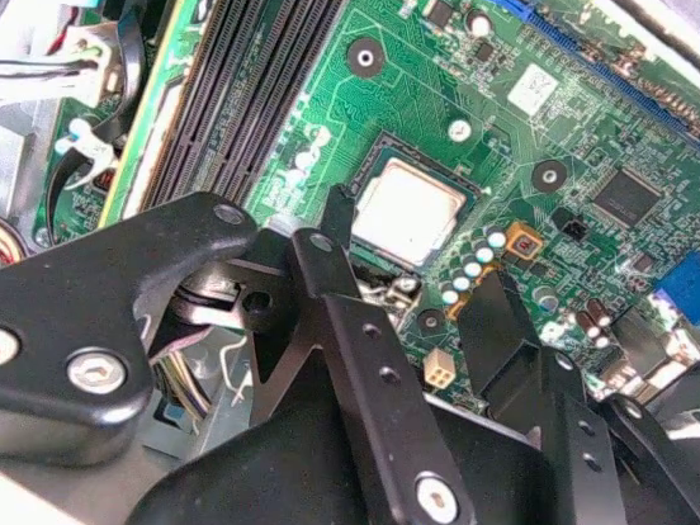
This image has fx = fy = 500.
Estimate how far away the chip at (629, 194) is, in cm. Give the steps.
Physical size: about 1.5 cm
Endpoints: (612, 217), (640, 182)
Size in pixels = sqrt((640 - 612)^2 + (217 - 182)^2) = 45 px
Depth = focal length * physical size / size in pixels = 500 * 1.5 / 45 = 16.7 cm
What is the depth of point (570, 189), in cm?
18.2
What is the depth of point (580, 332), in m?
0.22
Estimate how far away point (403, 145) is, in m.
0.17
